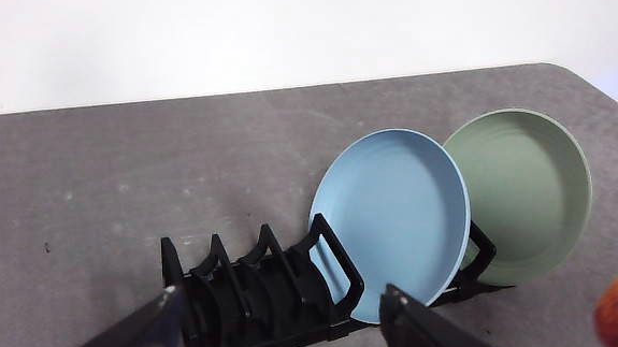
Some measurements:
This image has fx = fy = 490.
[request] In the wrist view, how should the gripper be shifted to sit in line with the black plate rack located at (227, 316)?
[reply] 56 millimeters left / 208 millimeters down
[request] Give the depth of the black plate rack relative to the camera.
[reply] 494 millimeters
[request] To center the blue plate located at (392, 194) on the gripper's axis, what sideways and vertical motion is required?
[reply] 119 millimeters right / 103 millimeters down
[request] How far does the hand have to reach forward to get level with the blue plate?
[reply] 380 millimeters
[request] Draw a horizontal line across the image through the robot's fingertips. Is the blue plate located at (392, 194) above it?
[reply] yes
